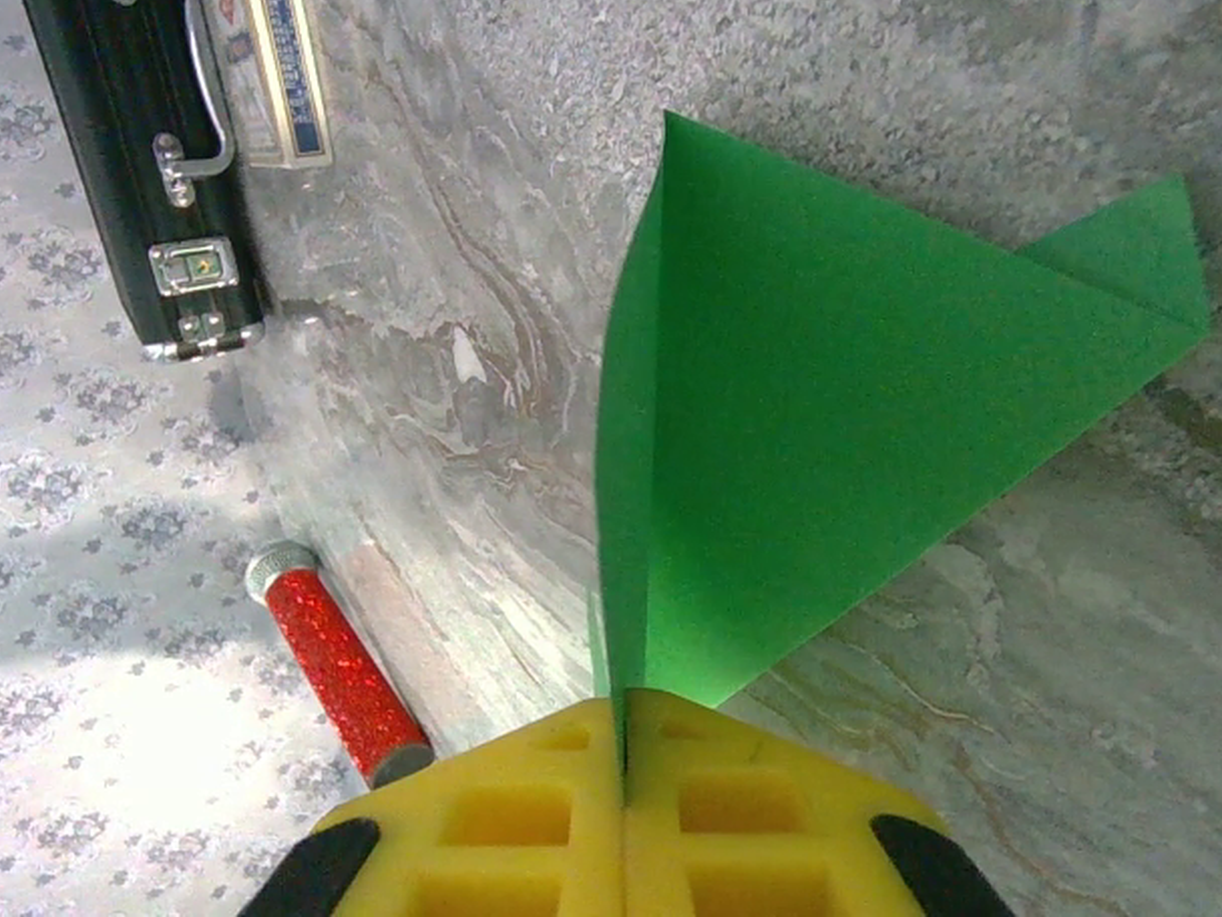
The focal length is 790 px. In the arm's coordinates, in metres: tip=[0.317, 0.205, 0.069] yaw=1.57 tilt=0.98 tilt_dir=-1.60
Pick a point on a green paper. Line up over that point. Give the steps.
Green paper: at (837, 373)
Going straight down, the gripper lands at: (892, 591)
Offset right in the picture ≈ -0.010 m
Offset up in the picture ≈ 0.033 m
Picture right, in the arm's axes = (cos(yaw), sin(yaw)) = (cos(1.57), sin(1.57)) = (0.001, 1.000)
Picture up, in the arm's axes = (-sin(yaw), cos(yaw)) = (-1.000, 0.001)
Move = offset right · picture right + offset up · picture up = -0.010 · (0.001, 1.000) + 0.033 · (-1.000, 0.001) = (-0.033, -0.010) m
New position = tip + move = (0.317, 0.205) + (-0.033, -0.010) = (0.284, 0.195) m
Distance to move = √((-0.033)² + (-0.010)²) = 0.034 m
Already lined up (within 0.02 m)? 0.034 ≥ 0.02, so no
